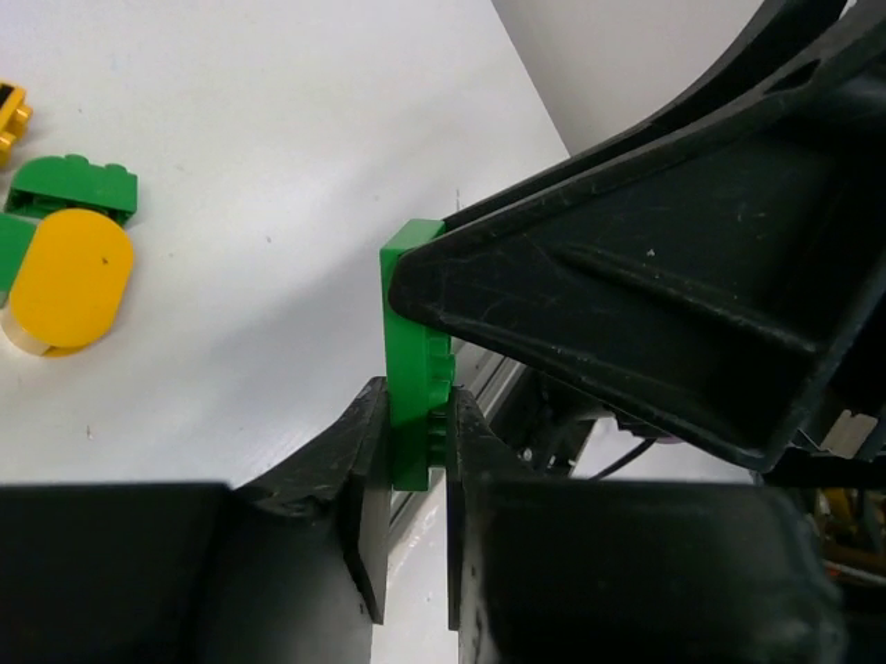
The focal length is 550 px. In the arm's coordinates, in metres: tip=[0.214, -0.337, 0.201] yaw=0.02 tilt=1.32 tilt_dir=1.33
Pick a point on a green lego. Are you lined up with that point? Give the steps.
Green lego: pixel (417, 349)
Going straight down, the gripper lands at: (420, 397)
Error right in the image ≈ -0.019 m
Error up in the image ≈ 0.005 m
Image right, in the arm's axes = (cos(yaw), sin(yaw)) = (cos(0.02), sin(0.02)) = (1.000, 0.020)
Image up, in the arm's axes = (-sin(yaw), cos(yaw)) = (-0.020, 1.000)
Move = error right * image right + error up * image up = -0.019 * (1.000, 0.020) + 0.005 * (-0.020, 1.000) = (-0.019, 0.005) m
Goal = tip + move = (0.214, -0.337) + (-0.019, 0.005) = (0.195, -0.332) m
Length of the move = sqrt((-0.019)^2 + 0.005^2) = 0.01965 m
Lined up (within 0.02 m)? 0.01965 < 0.02, so yes
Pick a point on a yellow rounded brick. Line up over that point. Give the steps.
Yellow rounded brick: pixel (69, 287)
Going straight down, the gripper lands at: (420, 397)
Error right in the image ≈ -0.066 m
Error up in the image ≈ 0.061 m
Image right, in the arm's axes = (cos(yaw), sin(yaw)) = (cos(0.02), sin(0.02)) = (1.000, 0.020)
Image up, in the arm's axes = (-sin(yaw), cos(yaw)) = (-0.020, 1.000)
Move = error right * image right + error up * image up = -0.066 * (1.000, 0.020) + 0.061 * (-0.020, 1.000) = (-0.067, 0.060) m
Goal = tip + move = (0.214, -0.337) + (-0.067, 0.060) = (0.147, -0.277) m
Length of the move = sqrt((-0.067)^2 + 0.060^2) = 0.090 m
Lined up already (within 0.02 m)? 0.090 >= 0.02, so no
